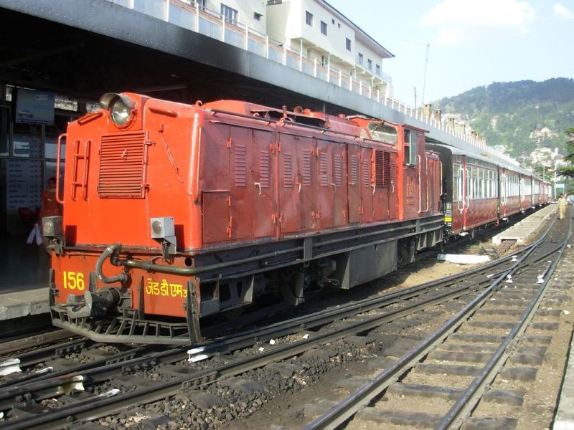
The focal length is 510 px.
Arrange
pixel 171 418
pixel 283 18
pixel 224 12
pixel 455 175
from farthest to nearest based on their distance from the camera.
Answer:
pixel 283 18
pixel 224 12
pixel 455 175
pixel 171 418

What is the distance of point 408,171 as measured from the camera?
468 inches

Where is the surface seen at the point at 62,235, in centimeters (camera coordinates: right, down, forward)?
(-291, 26, 655)

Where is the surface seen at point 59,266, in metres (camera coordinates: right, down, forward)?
(-3.01, 0.68, 6.68)

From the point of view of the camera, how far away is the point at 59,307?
244 inches

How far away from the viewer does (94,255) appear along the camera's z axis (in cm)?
636

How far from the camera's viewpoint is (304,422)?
4.69 meters

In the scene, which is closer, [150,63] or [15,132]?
[150,63]

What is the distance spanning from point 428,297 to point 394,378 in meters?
4.67

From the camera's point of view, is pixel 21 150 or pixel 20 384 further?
pixel 21 150

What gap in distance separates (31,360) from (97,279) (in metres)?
1.19

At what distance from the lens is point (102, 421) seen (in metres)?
4.44

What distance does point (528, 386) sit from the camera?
17.4 feet

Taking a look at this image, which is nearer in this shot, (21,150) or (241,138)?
(241,138)

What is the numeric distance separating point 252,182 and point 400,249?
22.4 feet

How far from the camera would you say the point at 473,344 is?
6871 millimetres

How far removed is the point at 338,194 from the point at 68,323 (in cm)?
485

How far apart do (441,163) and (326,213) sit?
30.0 ft

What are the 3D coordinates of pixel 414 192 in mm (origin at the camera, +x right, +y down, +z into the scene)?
(3093, -549, 12289)

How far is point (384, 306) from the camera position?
30.6 feet

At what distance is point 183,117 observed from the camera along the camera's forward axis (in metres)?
5.90

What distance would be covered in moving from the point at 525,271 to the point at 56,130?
1316cm

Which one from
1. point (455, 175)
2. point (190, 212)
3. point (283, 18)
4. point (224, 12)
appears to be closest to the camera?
point (190, 212)
